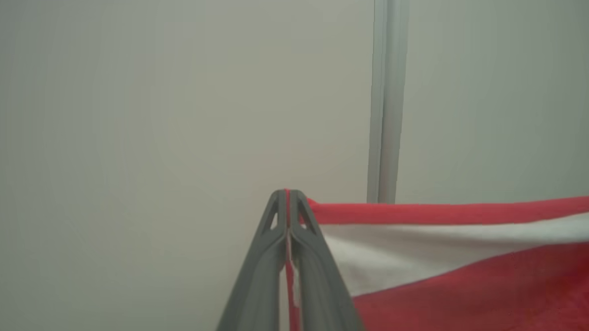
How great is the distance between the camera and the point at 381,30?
1.242ft

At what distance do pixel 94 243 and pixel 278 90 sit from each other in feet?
1.099

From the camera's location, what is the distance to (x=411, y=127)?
1.404 ft

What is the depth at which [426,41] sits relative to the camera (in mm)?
397

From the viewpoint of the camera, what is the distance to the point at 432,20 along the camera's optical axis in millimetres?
392

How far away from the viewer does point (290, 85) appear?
35.7cm

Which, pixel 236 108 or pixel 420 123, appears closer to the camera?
pixel 236 108

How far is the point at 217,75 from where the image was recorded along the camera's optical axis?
1.086ft

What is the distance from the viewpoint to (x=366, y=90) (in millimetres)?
396

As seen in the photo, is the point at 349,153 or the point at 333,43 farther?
the point at 349,153

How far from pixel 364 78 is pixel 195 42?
248 millimetres

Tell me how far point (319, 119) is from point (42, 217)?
397mm

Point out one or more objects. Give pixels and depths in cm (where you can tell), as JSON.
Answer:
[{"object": "pale wall", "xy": [123, 114], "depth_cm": 31.2}, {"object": "garment", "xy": [470, 279]}]

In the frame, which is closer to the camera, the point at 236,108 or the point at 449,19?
the point at 236,108

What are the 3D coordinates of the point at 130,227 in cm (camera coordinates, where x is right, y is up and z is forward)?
(-23.4, -8.8, 33.7)

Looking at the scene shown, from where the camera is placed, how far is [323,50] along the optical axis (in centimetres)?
35.9

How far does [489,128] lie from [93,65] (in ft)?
2.131

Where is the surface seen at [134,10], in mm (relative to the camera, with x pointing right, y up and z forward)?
(-190, 186, 291)
